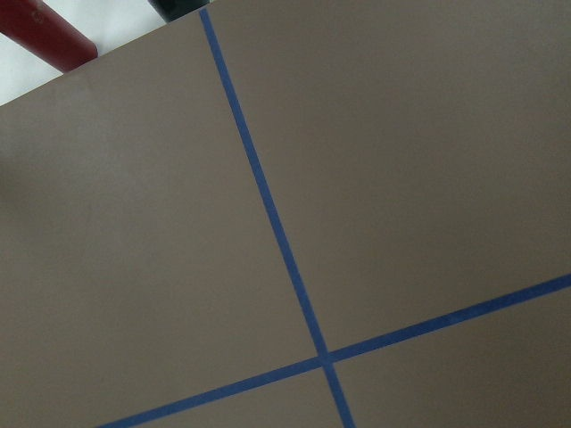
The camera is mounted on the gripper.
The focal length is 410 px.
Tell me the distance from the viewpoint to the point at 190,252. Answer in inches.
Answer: 16.6 inches
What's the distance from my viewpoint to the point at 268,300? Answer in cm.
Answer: 39.7 centimetres
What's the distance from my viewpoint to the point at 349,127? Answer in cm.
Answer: 40.4 centimetres
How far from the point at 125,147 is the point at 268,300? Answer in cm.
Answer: 22.9 centimetres
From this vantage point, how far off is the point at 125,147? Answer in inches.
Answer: 17.8 inches
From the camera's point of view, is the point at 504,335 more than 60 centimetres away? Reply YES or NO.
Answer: NO
